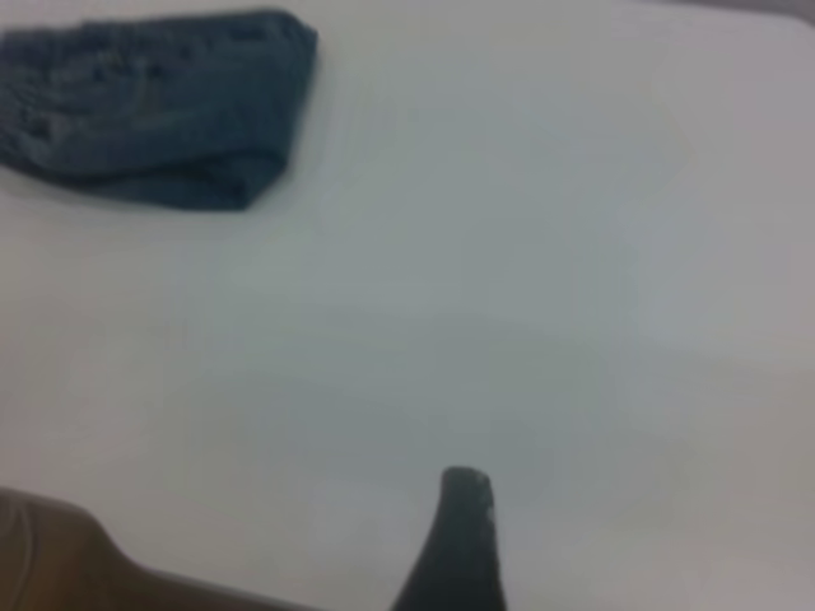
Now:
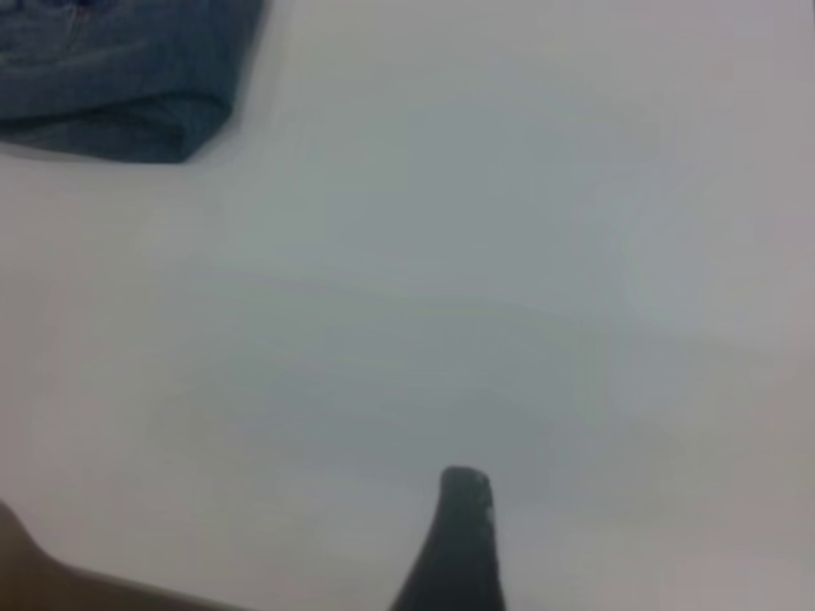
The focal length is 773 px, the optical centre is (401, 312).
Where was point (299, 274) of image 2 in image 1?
[347, 310]
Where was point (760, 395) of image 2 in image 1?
[769, 419]
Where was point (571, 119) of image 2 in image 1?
[592, 168]
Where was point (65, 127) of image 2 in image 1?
[139, 182]
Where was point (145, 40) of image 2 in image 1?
[209, 103]
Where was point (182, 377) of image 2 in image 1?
[245, 402]
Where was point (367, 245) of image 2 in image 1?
[407, 284]
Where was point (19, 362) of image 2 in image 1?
[101, 389]
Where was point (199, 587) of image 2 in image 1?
[262, 588]
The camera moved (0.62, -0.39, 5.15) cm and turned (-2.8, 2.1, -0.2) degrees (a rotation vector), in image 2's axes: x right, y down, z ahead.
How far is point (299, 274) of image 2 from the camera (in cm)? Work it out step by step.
Match in image 1: (347, 310)
Lens distortion: small
Without the rotation = (347, 310) rotated by (2.8, -2.1, 0.2) degrees = (318, 272)
Shift in x = 318 − 299 = 19 px
Pixels from centre = 318 − 401 = -83 px
Depth = (focal length × move right − pixels from centre × move ahead) / shift = (773 × 0.62 − (-83) × 5.15) / 19 = (479.26 − (-427.45)) / 19 = 906.71 / 19 = 47.7 cm
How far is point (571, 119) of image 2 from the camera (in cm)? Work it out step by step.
Match in image 1: (592, 168)
Lens distortion: small
Without the rotation = (592, 168) rotated by (2.8, -2.1, 0.2) degrees = (565, 131)
Shift in y = 131 − 119 = 12 px
Pixels from centre = 131 − 312 = -181 px
Depth = (focal length × move down − pixels from centre × move ahead) / shift = (773 × (-0.39) − (-181) × 5.15) / 12 = (-301.47 − (-932.15)) / 12 = 630.68 / 12 = 52.6 cm
